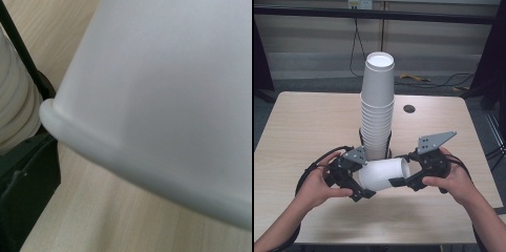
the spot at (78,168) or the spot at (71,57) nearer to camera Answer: The spot at (78,168).
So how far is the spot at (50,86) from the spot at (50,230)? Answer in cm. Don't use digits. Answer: Twelve centimetres.
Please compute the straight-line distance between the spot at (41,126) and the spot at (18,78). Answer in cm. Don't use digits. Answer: Five centimetres.
